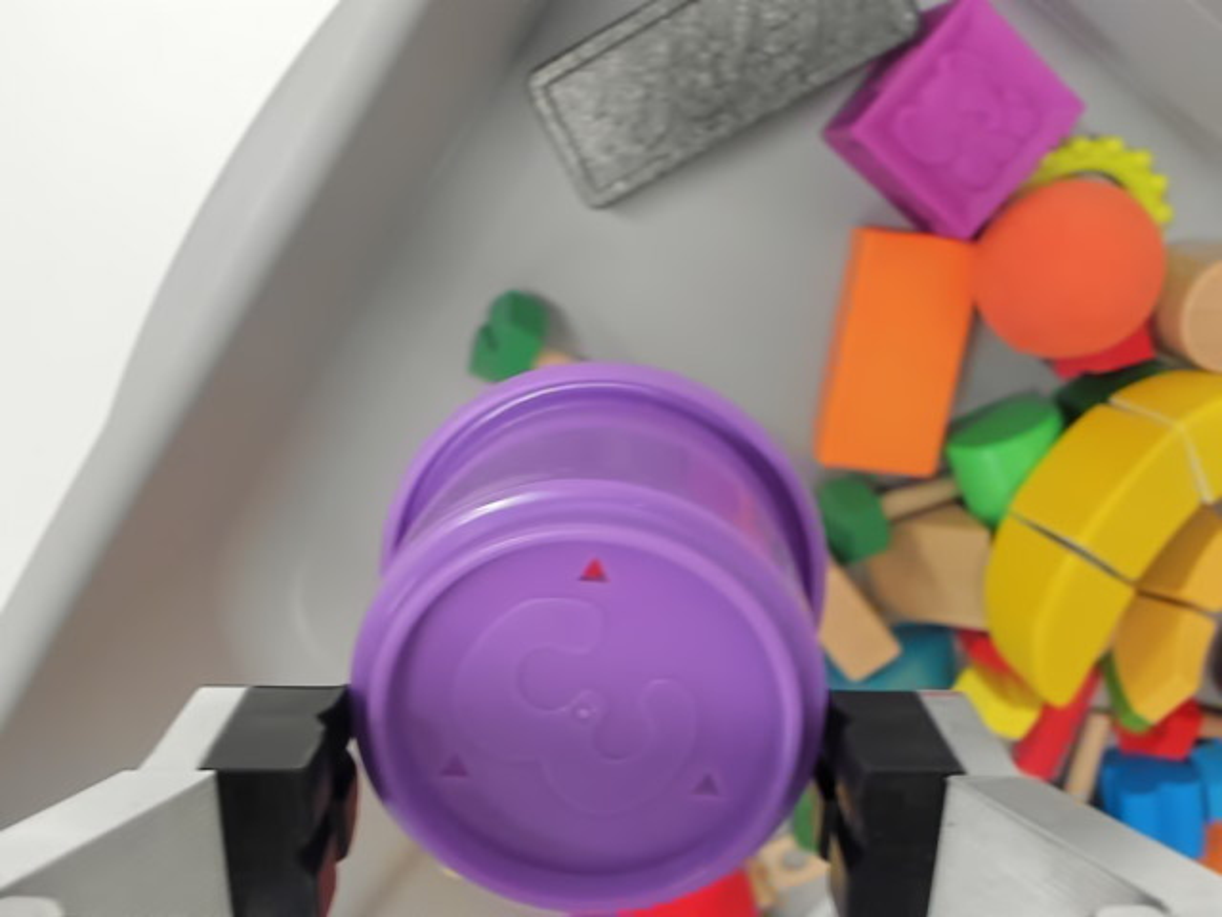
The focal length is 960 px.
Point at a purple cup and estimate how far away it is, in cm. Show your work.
Location: (592, 692)
Edges: (382, 584), (825, 695)
Size in the image = √((825 - 382)² + (695 - 584)²) = 457 px
Actual size ≈ 5.0 cm
Distance = focal length × actual size / size in the image = 960 × 5.0 / 457 = 10.5 cm
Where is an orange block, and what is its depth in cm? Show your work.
Location: (905, 304)
Edges: (873, 470), (920, 236)
Size in the image = √((920 - 873)² + (470 - 236)²) = 239 px
Actual size ≈ 9.0 cm
Distance = focal length × actual size / size in the image = 960 × 9.0 / 239 = 36.2 cm
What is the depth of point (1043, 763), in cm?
42.4
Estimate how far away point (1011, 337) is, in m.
0.34
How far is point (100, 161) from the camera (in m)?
0.36
